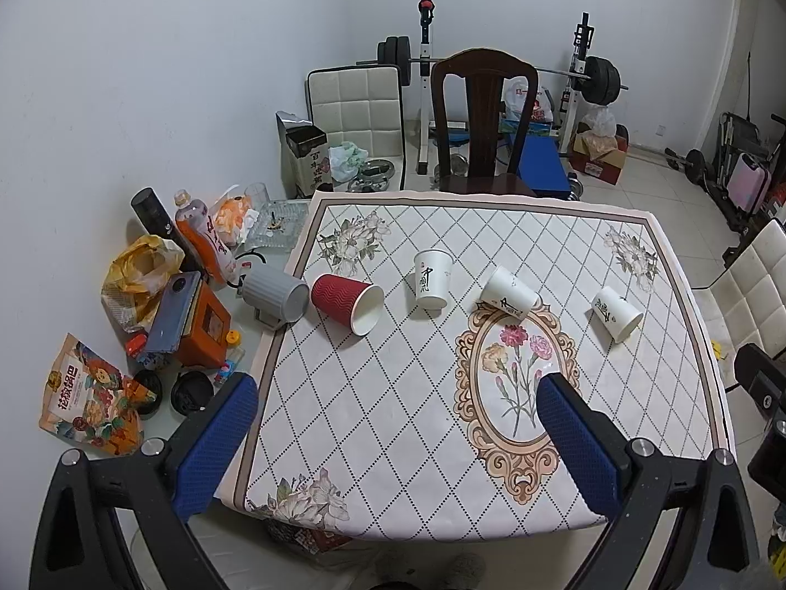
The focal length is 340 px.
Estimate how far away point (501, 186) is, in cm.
131.6
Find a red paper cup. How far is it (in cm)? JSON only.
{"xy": [347, 303], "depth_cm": 52.2}
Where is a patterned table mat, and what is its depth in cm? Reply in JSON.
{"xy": [393, 398], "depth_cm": 49.6}
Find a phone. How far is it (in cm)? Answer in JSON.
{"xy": [177, 321], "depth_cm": 45.5}
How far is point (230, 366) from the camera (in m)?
0.534
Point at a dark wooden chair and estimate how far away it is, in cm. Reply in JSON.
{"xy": [482, 122], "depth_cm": 119.7}
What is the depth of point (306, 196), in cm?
124.7
